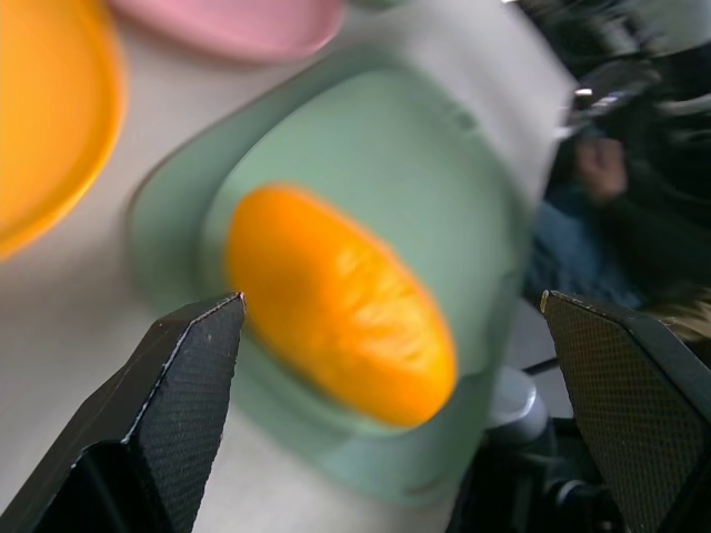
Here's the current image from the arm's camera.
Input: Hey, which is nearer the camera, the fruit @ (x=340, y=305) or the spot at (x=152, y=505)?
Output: The spot at (x=152, y=505).
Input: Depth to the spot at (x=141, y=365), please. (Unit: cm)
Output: 6.5 cm.
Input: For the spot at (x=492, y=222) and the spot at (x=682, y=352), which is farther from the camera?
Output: The spot at (x=492, y=222).
